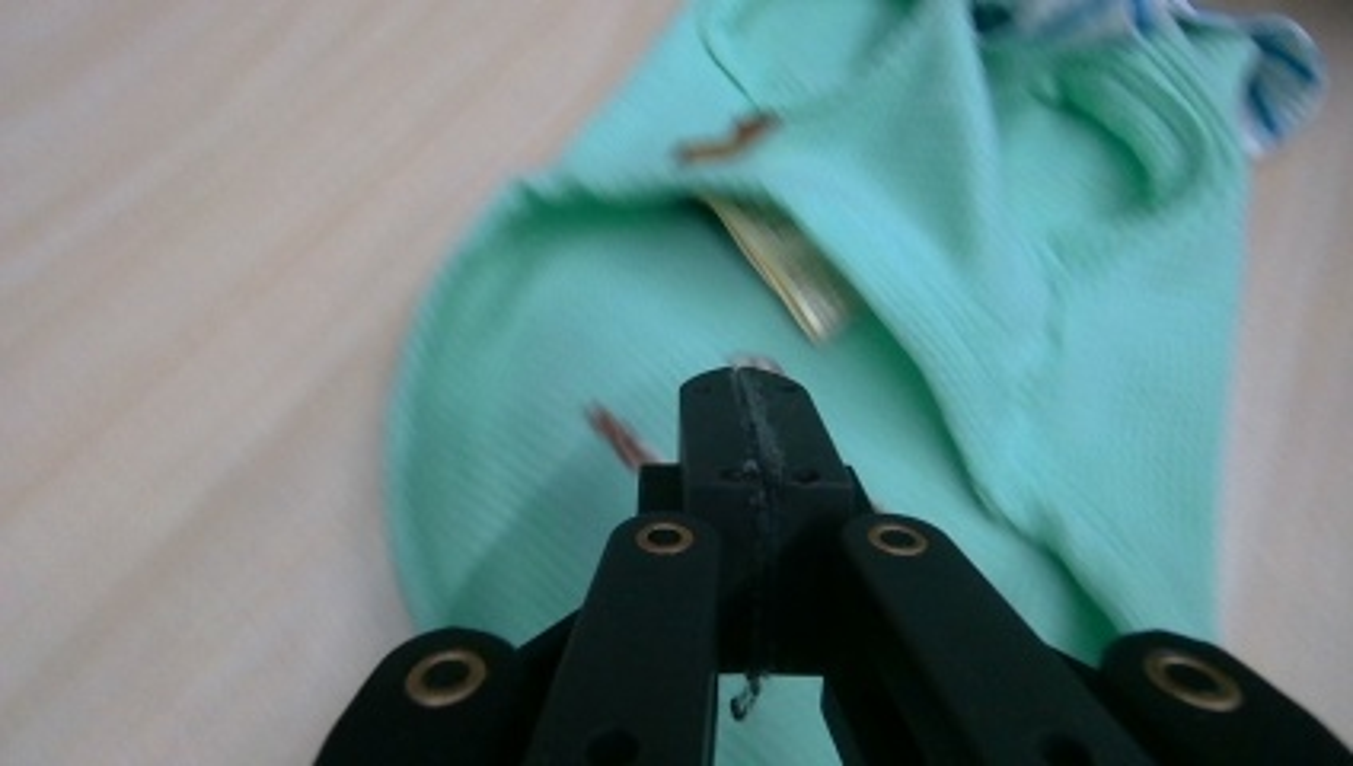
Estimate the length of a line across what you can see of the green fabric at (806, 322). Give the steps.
Actual span ≈ 18.9 cm
Endpoints: (422, 312), (1229, 334)
Apparent span = sqrt((1229 - 422)^2 + (334 - 312)^2) = 807 px
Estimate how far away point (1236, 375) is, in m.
0.159
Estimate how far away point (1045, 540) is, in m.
0.140
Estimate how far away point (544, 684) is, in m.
0.060
